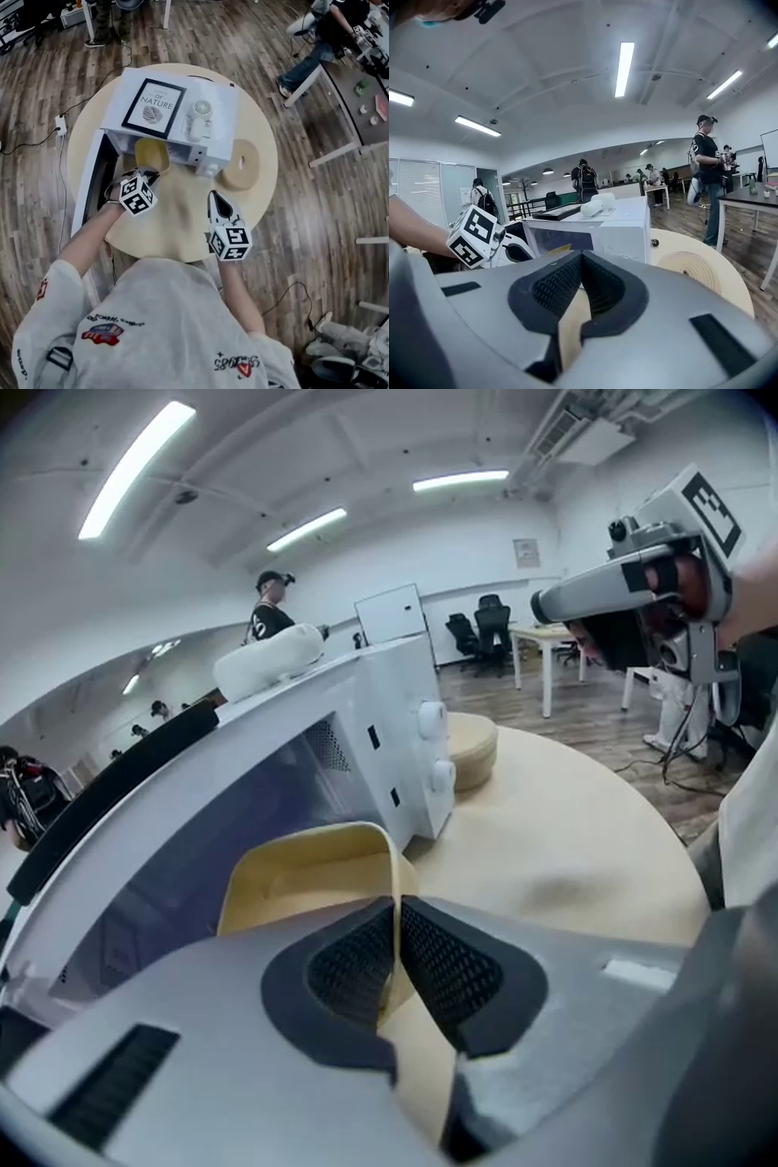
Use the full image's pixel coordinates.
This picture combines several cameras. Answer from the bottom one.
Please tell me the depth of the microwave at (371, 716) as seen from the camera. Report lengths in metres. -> 0.212
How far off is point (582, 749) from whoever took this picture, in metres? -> 1.514
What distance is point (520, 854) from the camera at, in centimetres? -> 26.5
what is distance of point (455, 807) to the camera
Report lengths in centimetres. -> 36.3
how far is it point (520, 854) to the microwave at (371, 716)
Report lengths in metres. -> 0.251
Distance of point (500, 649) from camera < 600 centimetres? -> yes
